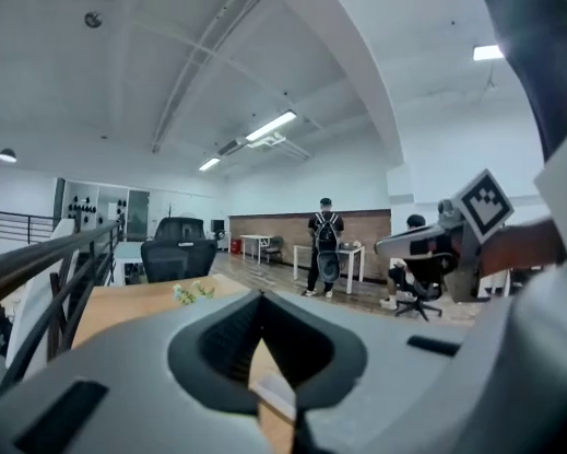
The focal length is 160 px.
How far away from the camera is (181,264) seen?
96.0 cm

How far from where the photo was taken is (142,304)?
0.541m

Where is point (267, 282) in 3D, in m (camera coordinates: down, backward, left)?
(1.069, -3.085, 0.300)

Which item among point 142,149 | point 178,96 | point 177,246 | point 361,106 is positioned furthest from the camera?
point 142,149

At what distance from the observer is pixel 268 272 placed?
3.681 meters

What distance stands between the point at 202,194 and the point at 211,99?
3382mm

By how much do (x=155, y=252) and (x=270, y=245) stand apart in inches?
149.25

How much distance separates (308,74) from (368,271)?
3.644 meters

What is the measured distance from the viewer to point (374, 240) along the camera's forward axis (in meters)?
3.068

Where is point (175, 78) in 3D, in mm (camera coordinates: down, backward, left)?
(-2368, -1673, 1692)

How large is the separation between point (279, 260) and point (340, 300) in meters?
2.341

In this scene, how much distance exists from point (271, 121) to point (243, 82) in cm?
81.6

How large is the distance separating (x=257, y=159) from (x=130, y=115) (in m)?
3.539

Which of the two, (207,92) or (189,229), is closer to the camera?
(189,229)

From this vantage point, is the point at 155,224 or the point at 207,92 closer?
the point at 207,92

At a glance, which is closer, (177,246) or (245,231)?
(177,246)

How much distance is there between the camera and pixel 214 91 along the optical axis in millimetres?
2117

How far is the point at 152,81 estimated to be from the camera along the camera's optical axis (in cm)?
158.4

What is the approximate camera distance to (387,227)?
290.2 centimetres

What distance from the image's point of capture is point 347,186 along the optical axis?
3.286m

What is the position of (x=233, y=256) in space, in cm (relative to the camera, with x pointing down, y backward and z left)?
(96.4, -508.9, 158.6)

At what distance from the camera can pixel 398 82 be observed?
5.851 feet

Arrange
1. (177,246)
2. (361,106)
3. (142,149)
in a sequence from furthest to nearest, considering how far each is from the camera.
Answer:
(142,149) → (361,106) → (177,246)
